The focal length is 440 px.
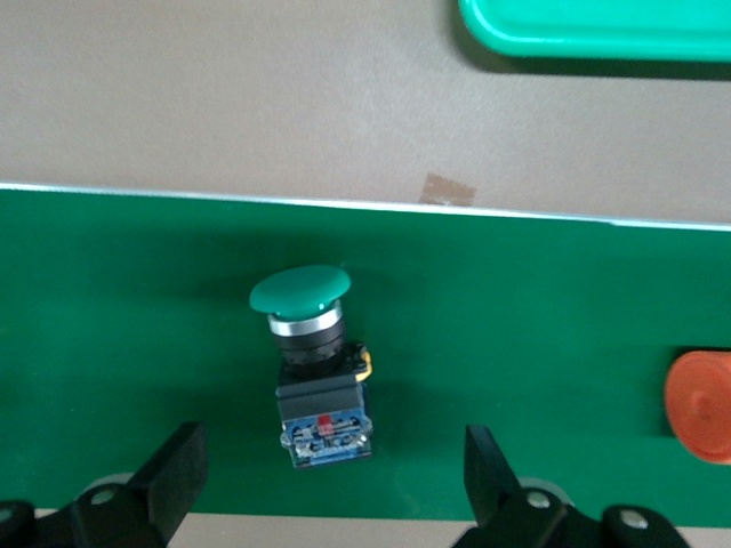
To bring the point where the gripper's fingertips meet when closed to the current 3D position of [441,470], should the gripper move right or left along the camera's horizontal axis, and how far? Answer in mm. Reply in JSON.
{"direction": "right", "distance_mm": 45}

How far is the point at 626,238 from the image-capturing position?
18.9cm

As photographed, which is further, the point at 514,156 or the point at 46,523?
the point at 514,156

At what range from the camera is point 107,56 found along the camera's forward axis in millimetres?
231

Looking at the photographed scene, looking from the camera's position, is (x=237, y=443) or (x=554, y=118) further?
(x=554, y=118)

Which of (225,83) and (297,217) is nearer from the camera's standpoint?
(297,217)

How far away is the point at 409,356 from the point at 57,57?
0.782 ft

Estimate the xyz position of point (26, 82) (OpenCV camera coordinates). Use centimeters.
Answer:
(-18.1, -10.2, 23.2)

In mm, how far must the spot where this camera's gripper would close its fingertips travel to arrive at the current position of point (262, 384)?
50

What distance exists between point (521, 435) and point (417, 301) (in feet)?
0.27

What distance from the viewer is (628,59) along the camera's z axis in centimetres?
23.7

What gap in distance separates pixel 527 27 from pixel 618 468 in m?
0.22

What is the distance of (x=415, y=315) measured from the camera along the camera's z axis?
192mm

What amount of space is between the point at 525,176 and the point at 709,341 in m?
0.12

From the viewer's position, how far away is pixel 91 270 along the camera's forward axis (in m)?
0.18

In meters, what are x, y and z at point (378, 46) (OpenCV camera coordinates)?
(0.005, -0.122, 0.233)

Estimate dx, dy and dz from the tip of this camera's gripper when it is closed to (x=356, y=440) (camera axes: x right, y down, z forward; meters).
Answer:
(0.006, 0.008, 0.017)

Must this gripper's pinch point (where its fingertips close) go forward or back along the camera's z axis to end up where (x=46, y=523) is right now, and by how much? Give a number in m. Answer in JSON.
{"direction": "back", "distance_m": 0.060}

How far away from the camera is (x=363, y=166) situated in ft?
0.81

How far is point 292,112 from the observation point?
0.785 feet

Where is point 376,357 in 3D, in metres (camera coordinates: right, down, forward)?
(0.003, 0.036, 0.195)

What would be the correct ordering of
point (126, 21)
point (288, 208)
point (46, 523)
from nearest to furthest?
point (46, 523) < point (288, 208) < point (126, 21)

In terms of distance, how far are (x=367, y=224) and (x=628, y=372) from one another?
13.8 cm

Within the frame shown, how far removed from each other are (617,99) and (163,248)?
24.5 cm

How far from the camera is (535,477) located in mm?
208

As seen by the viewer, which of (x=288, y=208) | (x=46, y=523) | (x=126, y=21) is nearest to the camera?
(x=46, y=523)

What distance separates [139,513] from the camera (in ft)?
0.34
